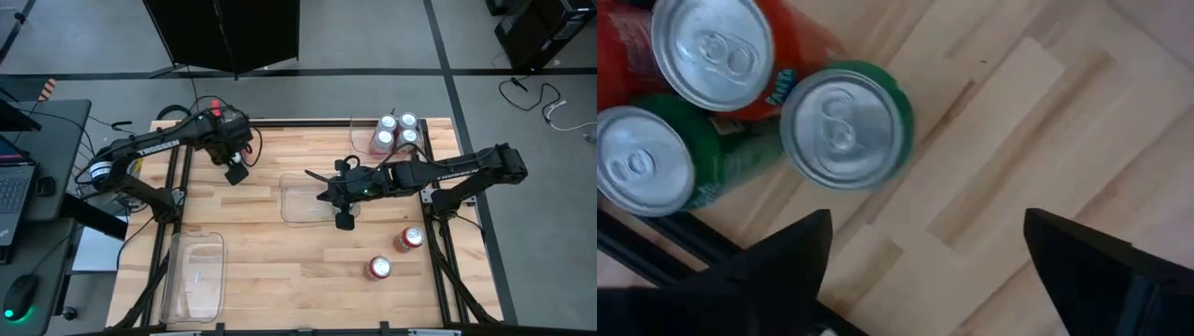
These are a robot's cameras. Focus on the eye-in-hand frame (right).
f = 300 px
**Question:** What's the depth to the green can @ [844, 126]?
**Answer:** 0.135 m

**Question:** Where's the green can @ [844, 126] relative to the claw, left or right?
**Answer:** left

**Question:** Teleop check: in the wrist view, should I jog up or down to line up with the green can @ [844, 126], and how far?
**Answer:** up 0.028 m

